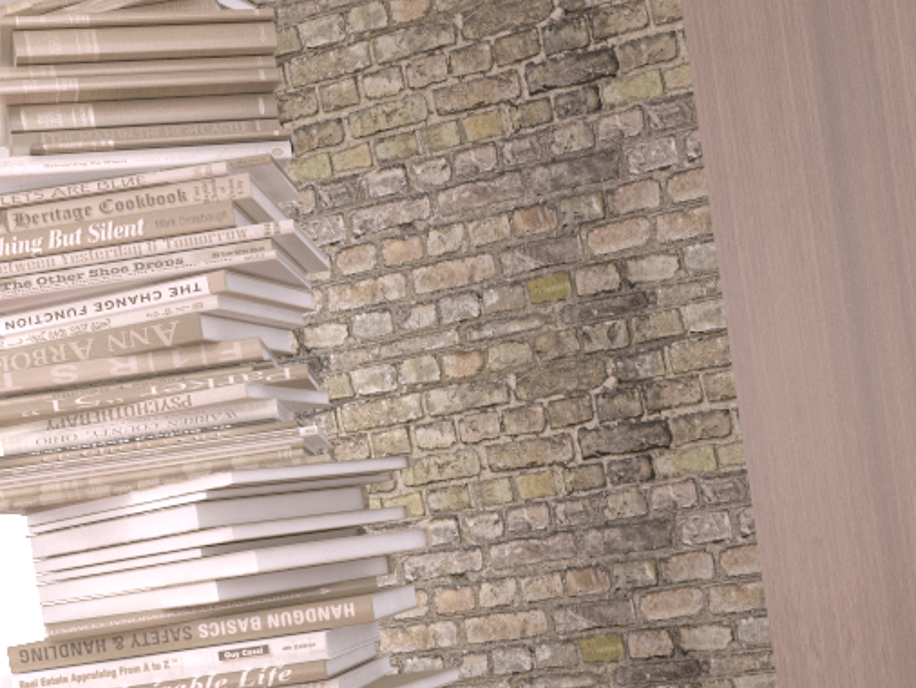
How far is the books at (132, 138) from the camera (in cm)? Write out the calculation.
Endpoints: (10, 145), (281, 129)
Actual size ~ 39.9 cm
Apparent size = sqrt((281 - 10)**2 + (145 - 129)**2) = 271 px
Focal length ~ 1610 px
Depth = focal length * actual size / apparent size = 1610 * 39.9 / 271 = 237.0 cm
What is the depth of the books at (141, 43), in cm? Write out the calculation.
Endpoints: (12, 48), (276, 37)
Actual size ~ 38.3 cm
Apparent size = sqrt((276 - 12)**2 + (48 - 37)**2) = 264 px
Depth = focal length * actual size / apparent size = 1610 * 38.3 / 264 = 233.6 cm
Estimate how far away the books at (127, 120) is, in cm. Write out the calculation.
Endpoints: (10, 130), (276, 116)
Actual size ~ 39.2 cm
Apparent size = sqrt((276 - 10)**2 + (130 - 116)**2) = 266 px
Depth = focal length * actual size / apparent size = 1610 * 39.2 / 266 = 237.3 cm
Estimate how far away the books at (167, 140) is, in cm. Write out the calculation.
Endpoints: (10, 145), (282, 130)
Actual size ~ 39.5 cm
Apparent size = sqrt((282 - 10)**2 + (145 - 130)**2) = 272 px
Depth = focal length * actual size / apparent size = 1610 * 39.5 / 272 = 233.8 cm
